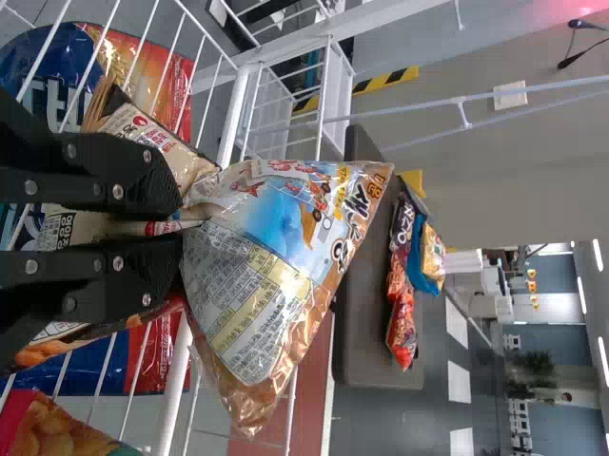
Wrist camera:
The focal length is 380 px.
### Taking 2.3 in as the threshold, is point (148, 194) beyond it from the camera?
Yep

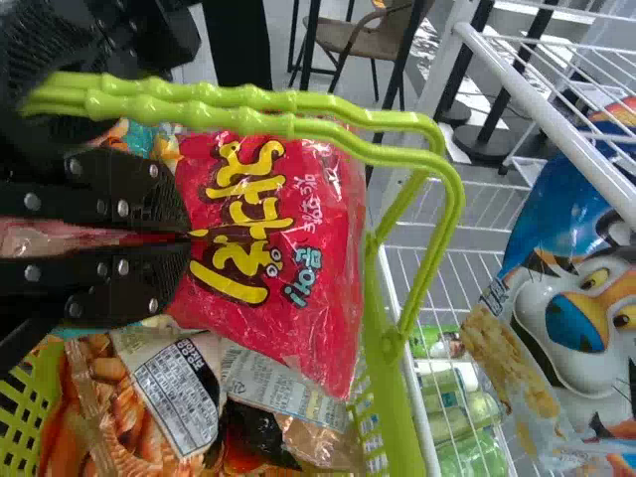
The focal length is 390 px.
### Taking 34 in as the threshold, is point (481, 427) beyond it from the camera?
Nope

